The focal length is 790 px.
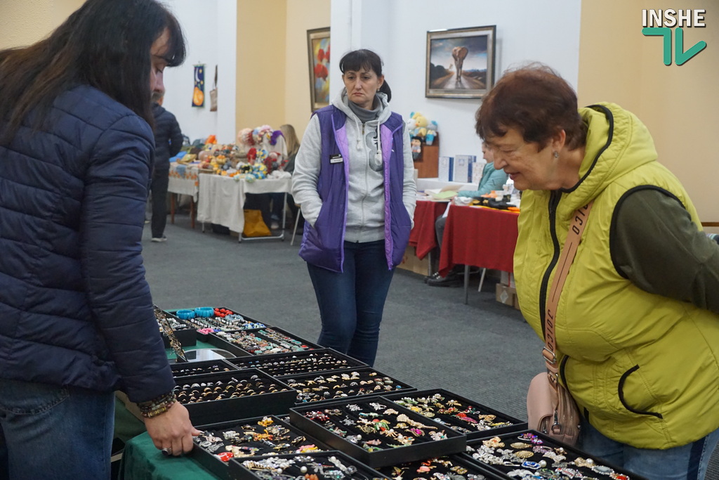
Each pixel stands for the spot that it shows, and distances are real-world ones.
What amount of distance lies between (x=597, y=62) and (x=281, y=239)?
4220mm

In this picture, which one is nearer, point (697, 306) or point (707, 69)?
point (697, 306)

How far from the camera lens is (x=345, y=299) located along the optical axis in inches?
117

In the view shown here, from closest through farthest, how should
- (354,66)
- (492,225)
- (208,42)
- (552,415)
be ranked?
(552,415) → (354,66) → (492,225) → (208,42)

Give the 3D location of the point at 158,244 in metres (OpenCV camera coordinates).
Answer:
(-2.24, 0.05, 8.78)

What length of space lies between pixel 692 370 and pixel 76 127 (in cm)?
129

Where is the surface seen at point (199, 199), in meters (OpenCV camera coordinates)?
(-1.96, -0.49, 9.68)

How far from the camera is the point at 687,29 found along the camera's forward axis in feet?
21.1

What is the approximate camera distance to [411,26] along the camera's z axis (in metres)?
8.77

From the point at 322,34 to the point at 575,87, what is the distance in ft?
15.6

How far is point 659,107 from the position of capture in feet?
22.1

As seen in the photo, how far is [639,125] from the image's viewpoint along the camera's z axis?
158 cm

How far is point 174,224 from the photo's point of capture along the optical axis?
10.5 m

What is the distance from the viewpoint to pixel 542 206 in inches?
68.8

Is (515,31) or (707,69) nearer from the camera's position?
(707,69)

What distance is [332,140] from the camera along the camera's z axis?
301cm

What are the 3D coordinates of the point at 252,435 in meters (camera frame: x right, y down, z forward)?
(-0.24, 0.44, 1.76)

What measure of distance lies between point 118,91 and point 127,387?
54cm

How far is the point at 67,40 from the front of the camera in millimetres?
1428

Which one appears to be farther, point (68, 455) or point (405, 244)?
point (405, 244)

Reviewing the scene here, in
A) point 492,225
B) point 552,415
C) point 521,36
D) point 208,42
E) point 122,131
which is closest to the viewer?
point 122,131

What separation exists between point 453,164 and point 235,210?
102 inches

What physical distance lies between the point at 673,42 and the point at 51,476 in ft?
20.7
